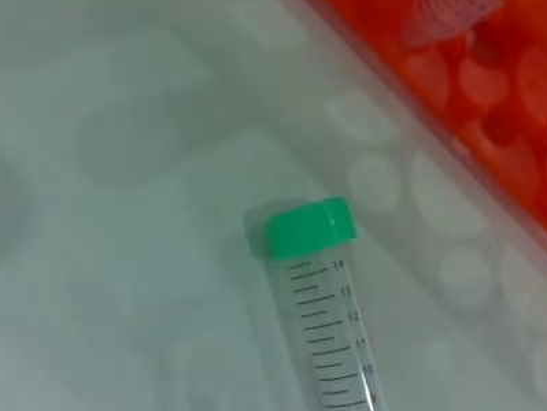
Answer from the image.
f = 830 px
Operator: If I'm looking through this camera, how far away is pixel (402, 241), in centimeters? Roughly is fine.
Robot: 23
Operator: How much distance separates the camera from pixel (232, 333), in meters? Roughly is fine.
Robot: 0.20
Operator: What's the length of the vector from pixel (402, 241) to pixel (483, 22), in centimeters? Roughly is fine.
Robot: 7
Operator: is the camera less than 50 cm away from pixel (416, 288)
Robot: yes
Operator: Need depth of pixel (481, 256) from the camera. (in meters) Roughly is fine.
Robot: 0.24
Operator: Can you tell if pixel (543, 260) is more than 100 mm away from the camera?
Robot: yes
